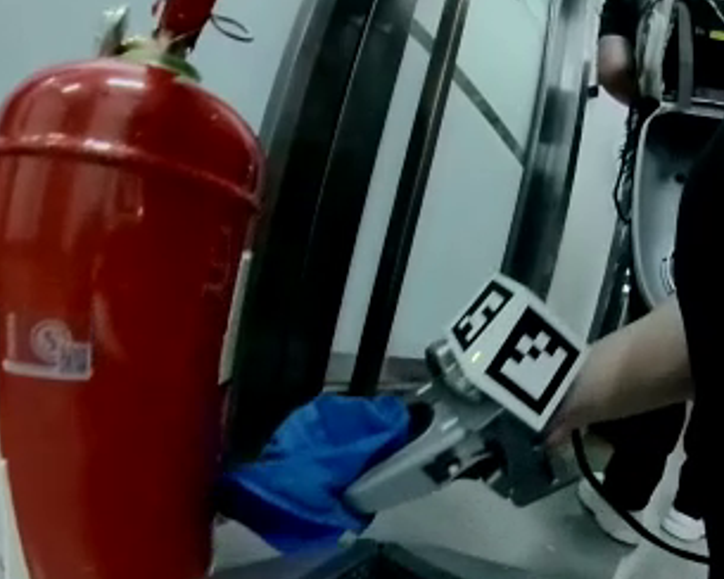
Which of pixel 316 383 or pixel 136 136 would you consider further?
pixel 316 383

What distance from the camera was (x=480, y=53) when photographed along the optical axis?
2.626ft

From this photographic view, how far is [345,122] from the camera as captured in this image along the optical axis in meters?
0.55

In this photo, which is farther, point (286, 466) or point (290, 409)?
point (290, 409)

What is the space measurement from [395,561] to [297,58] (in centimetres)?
47.6

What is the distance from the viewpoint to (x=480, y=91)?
2.691 ft

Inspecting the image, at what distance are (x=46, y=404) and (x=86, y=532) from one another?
5.6 centimetres

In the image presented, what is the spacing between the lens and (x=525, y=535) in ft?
1.77

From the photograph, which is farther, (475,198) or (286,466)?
(475,198)

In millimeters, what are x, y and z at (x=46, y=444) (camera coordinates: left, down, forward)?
(113, 48, 95)

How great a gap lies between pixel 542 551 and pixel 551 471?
0.47 meters

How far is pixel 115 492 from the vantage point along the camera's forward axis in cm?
10.8

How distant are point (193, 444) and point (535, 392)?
19.1cm

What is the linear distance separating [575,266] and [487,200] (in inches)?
31.09

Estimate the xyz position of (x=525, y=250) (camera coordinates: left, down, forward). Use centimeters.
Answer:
(-50.5, -13.6, 107.3)

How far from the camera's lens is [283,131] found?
40.9 centimetres

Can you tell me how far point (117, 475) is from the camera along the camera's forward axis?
0.11 m

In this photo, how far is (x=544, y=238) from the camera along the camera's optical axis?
41.79 inches

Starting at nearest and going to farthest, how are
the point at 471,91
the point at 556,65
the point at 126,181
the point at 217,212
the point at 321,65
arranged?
the point at 126,181
the point at 217,212
the point at 321,65
the point at 471,91
the point at 556,65

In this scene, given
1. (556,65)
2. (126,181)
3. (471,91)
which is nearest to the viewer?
(126,181)

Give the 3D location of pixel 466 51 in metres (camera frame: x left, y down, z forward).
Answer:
(-0.227, -0.554, 0.763)

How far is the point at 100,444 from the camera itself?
0.10m

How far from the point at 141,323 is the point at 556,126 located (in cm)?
130.1
